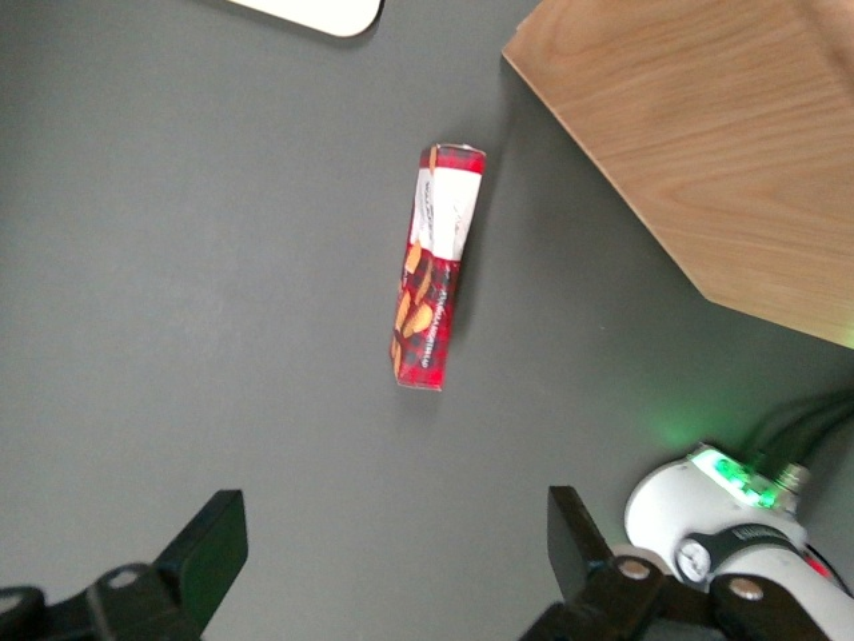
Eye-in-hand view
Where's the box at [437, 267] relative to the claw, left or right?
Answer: right
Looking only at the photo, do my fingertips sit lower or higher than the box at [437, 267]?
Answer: lower
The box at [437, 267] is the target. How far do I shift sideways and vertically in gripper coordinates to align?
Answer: 0.019 meters right / 0.056 meters up
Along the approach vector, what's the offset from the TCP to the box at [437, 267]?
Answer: approx. 0.287 meters
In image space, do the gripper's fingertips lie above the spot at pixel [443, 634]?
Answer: yes
